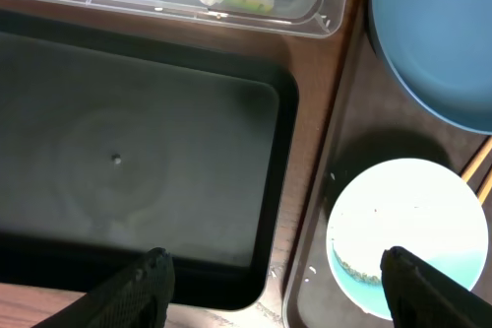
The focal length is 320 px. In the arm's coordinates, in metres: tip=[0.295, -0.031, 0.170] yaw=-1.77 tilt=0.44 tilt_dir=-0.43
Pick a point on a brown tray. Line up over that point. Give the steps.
Brown tray: at (383, 127)
Spot straight below the gripper: (250, 184)
Error right in the picture ≈ 0.116 m
Error up in the picture ≈ 0.052 m
Picture right, in the arm's axes = (cos(yaw), sin(yaw)) = (cos(-1.77), sin(-1.77)) = (-0.198, -0.980)
Picture up, in the arm's axes = (-sin(yaw), cos(yaw)) = (0.980, -0.198)
Move = error right * picture right + error up * picture up = 0.116 * (-0.198, -0.980) + 0.052 * (0.980, -0.198) = (0.028, -0.124) m
Goal = tip + move = (0.295, -0.031) + (0.028, -0.124) = (0.323, -0.155) m
Length of the move = sqrt(0.028^2 + (-0.124)^2) = 0.127 m
Lined up to begin with (within 0.02 m)? 0.127 >= 0.02, so no
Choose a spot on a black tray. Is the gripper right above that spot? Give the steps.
Black tray: at (50, 234)
Spot straight below the gripper: (250, 184)
Error right in the picture ≈ -0.167 m
Error up in the picture ≈ -0.042 m
Picture right, in the arm's axes = (cos(yaw), sin(yaw)) = (cos(-1.77), sin(-1.77)) = (-0.198, -0.980)
Picture up, in the arm's axes = (-sin(yaw), cos(yaw)) = (0.980, -0.198)
Move = error right * picture right + error up * picture up = -0.167 * (-0.198, -0.980) + (-0.042) * (0.980, -0.198) = (-0.008, 0.172) m
Goal = tip + move = (0.295, -0.031) + (-0.008, 0.172) = (0.287, 0.141) m
Length of the move = sqrt((-0.008)^2 + 0.172^2) = 0.172 m
Lined up (within 0.02 m)? 0.172 >= 0.02, so no
